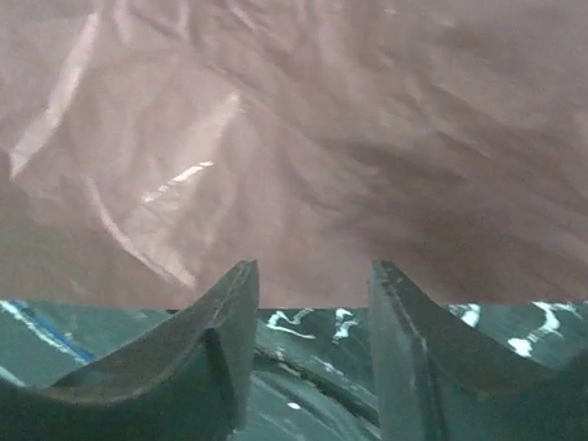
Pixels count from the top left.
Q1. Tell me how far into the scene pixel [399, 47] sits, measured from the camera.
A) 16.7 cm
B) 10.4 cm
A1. A

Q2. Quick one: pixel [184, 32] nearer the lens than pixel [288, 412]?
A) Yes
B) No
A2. A

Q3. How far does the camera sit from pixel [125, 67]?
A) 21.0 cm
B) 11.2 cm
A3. A

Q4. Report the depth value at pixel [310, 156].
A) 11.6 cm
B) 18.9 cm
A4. B

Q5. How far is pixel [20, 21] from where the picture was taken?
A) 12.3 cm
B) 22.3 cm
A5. B

